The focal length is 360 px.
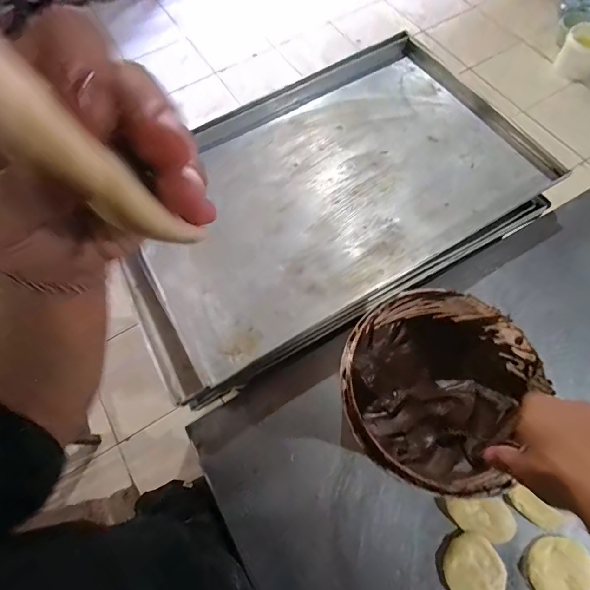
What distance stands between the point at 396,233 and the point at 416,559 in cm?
47.4

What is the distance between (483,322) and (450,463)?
7.09 inches

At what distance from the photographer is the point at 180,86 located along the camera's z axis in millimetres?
2154

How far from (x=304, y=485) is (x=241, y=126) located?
0.650m

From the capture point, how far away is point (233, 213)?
2.028 feet

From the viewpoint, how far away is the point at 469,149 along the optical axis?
68.8cm

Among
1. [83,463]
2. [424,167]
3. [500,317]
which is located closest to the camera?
[500,317]

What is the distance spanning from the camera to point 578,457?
24.5cm

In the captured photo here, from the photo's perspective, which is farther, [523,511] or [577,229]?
[577,229]

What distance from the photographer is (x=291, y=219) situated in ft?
2.071

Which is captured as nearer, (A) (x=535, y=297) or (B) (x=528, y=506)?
(B) (x=528, y=506)

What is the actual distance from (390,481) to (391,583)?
0.118 m

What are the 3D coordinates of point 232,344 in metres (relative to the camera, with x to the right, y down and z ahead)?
(-0.094, 0.075, 0.550)

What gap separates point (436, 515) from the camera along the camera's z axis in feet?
1.637

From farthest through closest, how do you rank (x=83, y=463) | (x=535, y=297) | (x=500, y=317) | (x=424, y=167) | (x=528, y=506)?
(x=83, y=463)
(x=424, y=167)
(x=535, y=297)
(x=528, y=506)
(x=500, y=317)

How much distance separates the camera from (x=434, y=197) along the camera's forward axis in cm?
64.2

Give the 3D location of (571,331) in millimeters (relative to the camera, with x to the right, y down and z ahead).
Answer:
(446, 60, 588)

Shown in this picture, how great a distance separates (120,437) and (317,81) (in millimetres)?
1364

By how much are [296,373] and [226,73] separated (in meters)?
2.262

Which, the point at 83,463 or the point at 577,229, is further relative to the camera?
the point at 83,463

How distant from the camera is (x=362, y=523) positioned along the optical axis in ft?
1.633

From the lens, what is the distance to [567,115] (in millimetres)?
1815

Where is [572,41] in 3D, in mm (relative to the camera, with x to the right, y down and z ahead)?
(1490, -1360, 1955)
